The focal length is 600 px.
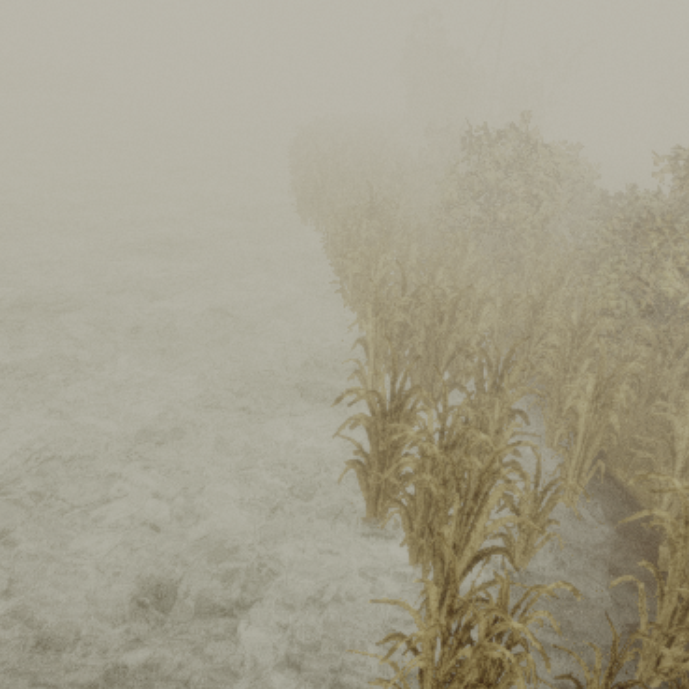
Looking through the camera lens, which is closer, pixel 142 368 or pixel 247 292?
pixel 142 368

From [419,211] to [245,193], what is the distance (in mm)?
7247

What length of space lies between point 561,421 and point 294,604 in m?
4.07

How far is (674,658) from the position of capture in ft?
13.1

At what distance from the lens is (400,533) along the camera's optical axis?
19.9ft

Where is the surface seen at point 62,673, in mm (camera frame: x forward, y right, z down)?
(4094, -2075, 2418)

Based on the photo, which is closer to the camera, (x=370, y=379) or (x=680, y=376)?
(x=680, y=376)

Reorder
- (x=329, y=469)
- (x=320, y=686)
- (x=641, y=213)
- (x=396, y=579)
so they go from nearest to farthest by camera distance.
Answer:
1. (x=320, y=686)
2. (x=396, y=579)
3. (x=329, y=469)
4. (x=641, y=213)

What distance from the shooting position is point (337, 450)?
7.38 metres

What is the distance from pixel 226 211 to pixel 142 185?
4342mm

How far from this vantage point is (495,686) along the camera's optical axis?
348 centimetres

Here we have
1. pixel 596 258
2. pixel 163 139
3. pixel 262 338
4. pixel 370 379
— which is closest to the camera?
pixel 370 379

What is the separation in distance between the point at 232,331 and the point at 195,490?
459 cm

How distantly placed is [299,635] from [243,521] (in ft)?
4.96

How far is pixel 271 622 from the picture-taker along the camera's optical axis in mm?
4783

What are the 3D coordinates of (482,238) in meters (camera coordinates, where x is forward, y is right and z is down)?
(15.92, 3.54, -2.66)

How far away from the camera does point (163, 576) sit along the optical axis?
16.7 ft

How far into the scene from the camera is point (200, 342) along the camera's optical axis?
32.4 ft

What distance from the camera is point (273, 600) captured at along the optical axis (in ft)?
16.4

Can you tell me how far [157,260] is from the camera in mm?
13720

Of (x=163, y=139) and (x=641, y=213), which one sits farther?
(x=163, y=139)
